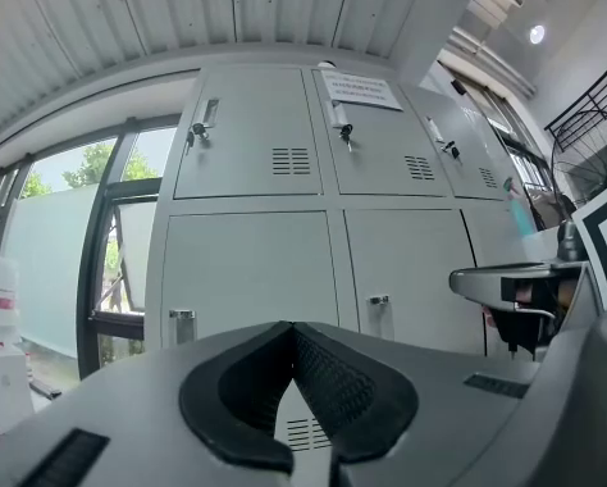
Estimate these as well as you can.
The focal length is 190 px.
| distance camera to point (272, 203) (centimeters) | 31.1 |
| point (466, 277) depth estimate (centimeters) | 15.0 |
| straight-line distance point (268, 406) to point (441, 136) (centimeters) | 65.9 |
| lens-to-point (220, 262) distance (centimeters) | 27.5 |
